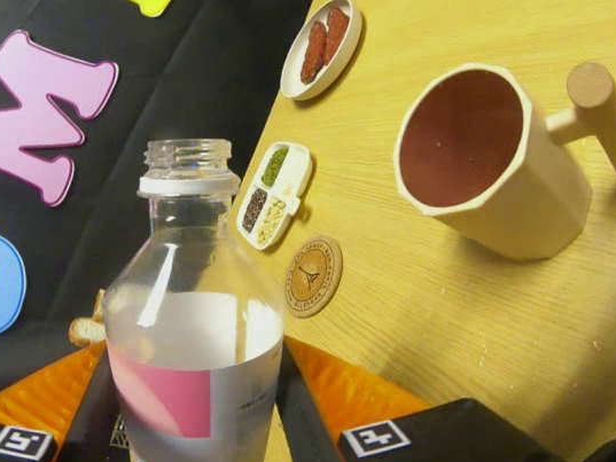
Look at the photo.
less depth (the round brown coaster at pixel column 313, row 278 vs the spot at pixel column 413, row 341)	spot at pixel column 413, row 341
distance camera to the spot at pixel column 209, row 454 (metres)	0.11
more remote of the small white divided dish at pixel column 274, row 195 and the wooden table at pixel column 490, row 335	small white divided dish
